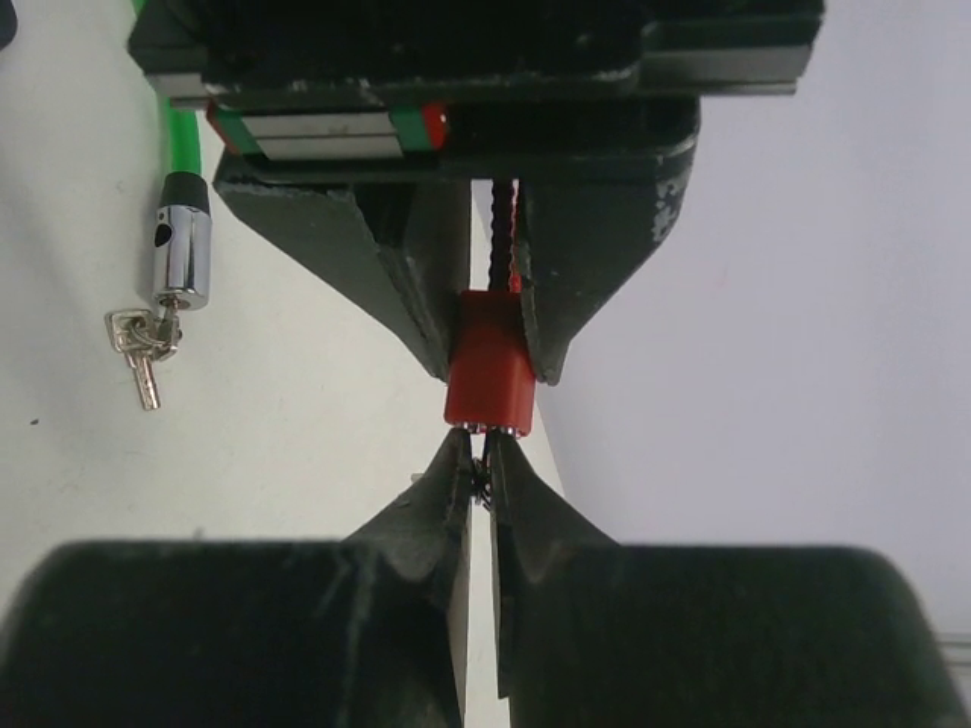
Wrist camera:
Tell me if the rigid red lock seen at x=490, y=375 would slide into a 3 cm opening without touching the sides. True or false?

true

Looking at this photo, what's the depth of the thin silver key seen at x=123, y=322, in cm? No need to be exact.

23 cm

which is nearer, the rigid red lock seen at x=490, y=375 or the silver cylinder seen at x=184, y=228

the rigid red lock

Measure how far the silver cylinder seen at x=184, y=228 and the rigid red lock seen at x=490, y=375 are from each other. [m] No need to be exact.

0.18 m

